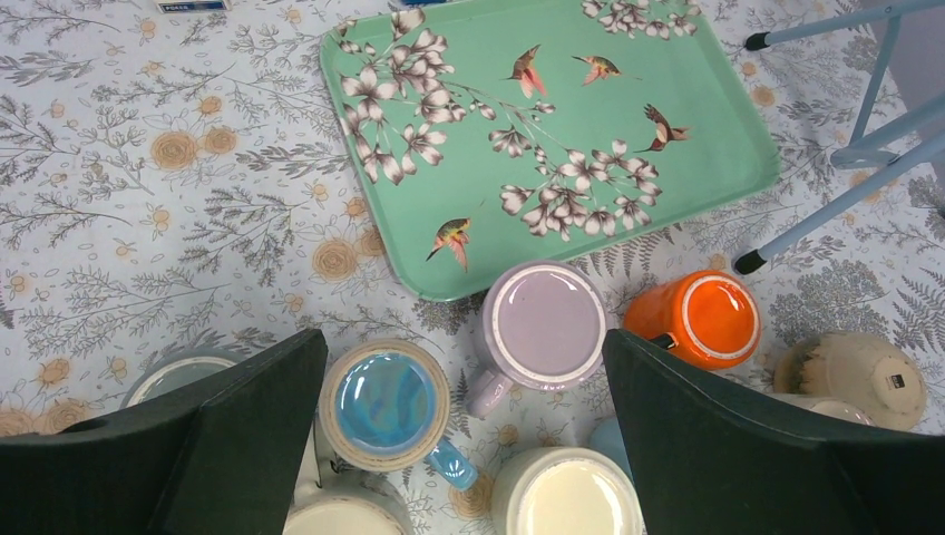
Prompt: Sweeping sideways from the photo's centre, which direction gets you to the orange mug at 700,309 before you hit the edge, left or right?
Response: Right

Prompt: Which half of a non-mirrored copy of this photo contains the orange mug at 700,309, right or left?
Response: Right

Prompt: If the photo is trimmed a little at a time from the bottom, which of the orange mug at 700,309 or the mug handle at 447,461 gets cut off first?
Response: The mug handle

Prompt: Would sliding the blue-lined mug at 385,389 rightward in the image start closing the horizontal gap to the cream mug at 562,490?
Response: Yes

